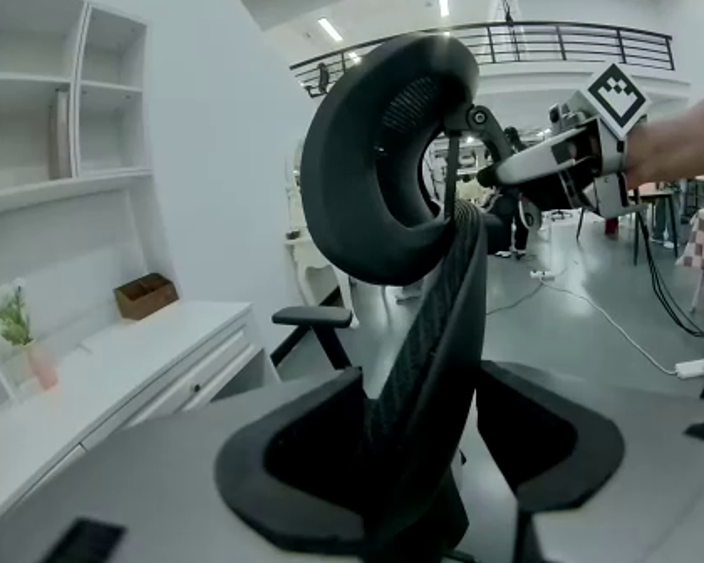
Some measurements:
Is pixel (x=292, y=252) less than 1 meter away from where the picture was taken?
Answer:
no
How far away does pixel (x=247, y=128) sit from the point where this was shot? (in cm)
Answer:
150.9 centimeters
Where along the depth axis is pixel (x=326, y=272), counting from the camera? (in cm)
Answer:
253.8 centimeters
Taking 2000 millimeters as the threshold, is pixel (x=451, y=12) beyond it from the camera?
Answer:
yes
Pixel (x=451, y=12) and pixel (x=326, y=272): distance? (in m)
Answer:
7.196 meters
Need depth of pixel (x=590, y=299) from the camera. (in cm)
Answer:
146.0 centimeters
